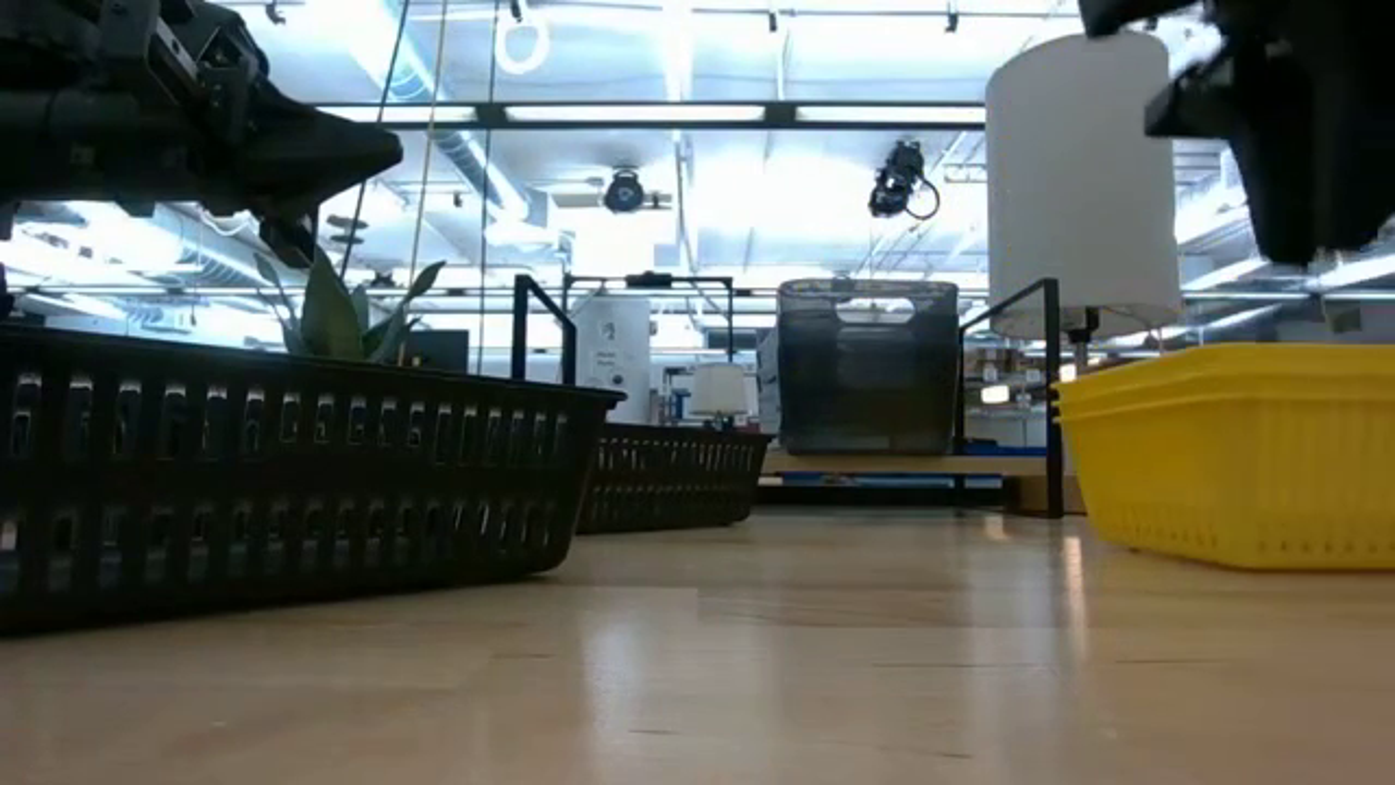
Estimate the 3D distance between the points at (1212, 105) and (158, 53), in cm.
42.4
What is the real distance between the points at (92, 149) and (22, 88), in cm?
5.0
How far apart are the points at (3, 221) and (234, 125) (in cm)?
14.8
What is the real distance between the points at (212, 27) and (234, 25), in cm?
1.8
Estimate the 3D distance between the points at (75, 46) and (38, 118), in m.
0.052
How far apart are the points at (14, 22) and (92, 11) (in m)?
0.038
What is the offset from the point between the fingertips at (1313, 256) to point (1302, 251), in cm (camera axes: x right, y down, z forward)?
0.7, -0.4, 1.3
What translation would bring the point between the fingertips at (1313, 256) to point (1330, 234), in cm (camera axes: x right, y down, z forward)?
-1.0, -0.3, -1.7
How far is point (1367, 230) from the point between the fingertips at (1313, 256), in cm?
2.0
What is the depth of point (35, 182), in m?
0.360
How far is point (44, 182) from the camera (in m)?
0.360
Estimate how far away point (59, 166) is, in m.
0.355
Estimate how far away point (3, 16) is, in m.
0.351
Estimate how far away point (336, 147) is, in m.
0.378
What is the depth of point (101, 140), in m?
0.352
